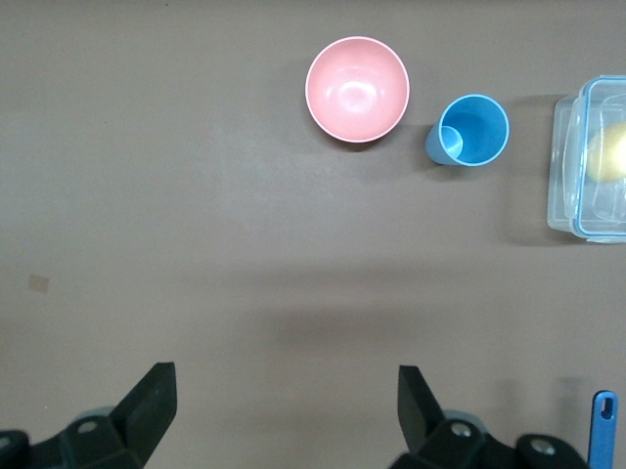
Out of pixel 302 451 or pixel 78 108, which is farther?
pixel 302 451

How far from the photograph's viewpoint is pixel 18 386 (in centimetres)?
57.4

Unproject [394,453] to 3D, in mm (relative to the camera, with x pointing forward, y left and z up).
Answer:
(581, -122, -338)

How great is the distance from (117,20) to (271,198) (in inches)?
13.24

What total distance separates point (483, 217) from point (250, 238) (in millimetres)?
344

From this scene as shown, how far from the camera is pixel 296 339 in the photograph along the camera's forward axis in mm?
568

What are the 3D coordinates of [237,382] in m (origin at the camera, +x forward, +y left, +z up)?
(0.573, 0.119, -0.223)

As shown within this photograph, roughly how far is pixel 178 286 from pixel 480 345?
0.462 metres

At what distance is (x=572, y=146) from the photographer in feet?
1.634

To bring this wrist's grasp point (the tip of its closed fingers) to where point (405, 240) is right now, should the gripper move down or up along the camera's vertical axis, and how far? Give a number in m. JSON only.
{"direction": "up", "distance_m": 0.053}

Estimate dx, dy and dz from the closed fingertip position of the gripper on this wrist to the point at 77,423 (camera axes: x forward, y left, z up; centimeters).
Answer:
(-5.8, 5.6, 0.7)

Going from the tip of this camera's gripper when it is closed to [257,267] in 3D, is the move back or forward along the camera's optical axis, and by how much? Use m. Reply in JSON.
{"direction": "forward", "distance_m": 0.396}

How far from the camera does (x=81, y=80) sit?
1.778ft

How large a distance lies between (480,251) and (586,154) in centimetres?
18.1

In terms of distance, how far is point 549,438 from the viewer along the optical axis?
9.7cm

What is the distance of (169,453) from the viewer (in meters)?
0.582

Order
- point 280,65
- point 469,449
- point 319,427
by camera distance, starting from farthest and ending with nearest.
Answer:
1. point 319,427
2. point 280,65
3. point 469,449

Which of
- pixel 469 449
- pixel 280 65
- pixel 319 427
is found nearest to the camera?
pixel 469 449

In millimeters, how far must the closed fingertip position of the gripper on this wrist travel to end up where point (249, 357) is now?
433

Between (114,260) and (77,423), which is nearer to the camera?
(77,423)

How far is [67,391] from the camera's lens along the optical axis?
575 millimetres

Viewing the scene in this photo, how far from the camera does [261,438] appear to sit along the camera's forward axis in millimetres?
579

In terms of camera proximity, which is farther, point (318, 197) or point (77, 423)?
point (318, 197)

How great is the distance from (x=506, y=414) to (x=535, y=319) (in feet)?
0.504

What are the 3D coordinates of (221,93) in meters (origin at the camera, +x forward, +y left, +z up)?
(0.543, 0.135, 0.206)

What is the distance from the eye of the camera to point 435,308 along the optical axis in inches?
22.21

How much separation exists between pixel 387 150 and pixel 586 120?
251 millimetres
